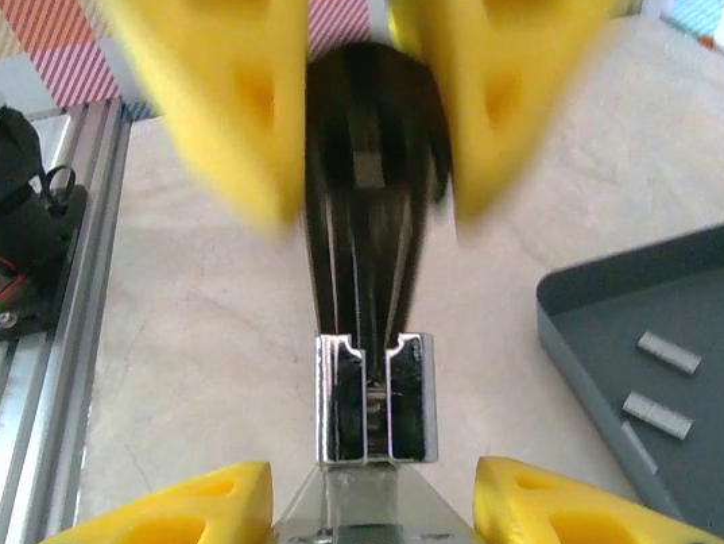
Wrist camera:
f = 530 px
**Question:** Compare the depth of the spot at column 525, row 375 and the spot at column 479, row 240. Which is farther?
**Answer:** The spot at column 479, row 240

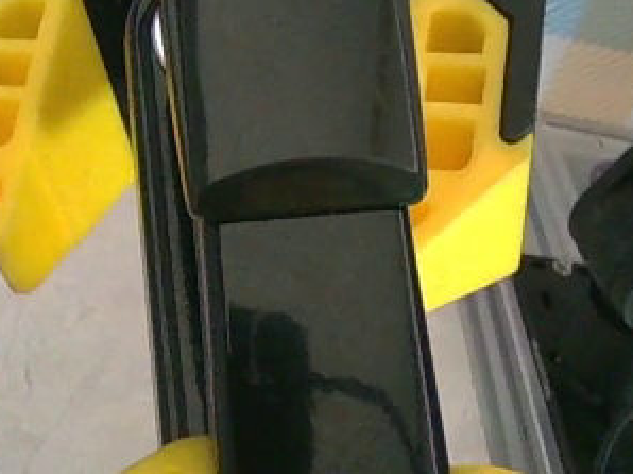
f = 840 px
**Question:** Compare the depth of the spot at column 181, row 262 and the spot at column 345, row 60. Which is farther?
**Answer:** The spot at column 181, row 262

